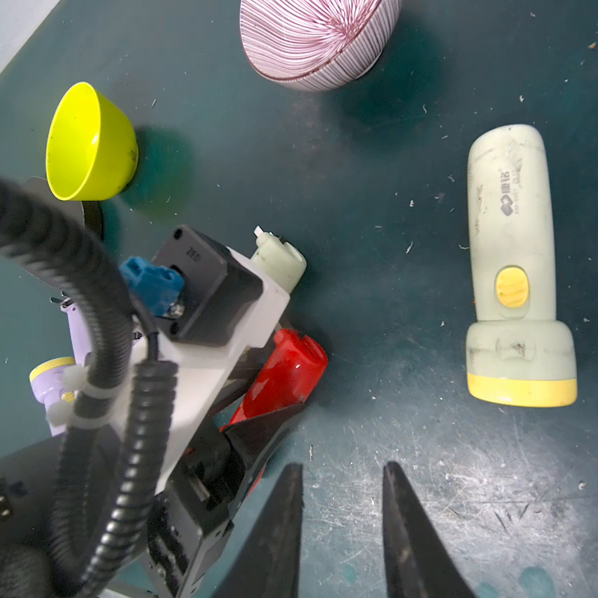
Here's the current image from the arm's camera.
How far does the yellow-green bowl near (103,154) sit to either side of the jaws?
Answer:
Left: 23.2 centimetres
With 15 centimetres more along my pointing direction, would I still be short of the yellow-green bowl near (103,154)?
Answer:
Yes
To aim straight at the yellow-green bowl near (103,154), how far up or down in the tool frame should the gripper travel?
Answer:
Up: 5.4 centimetres
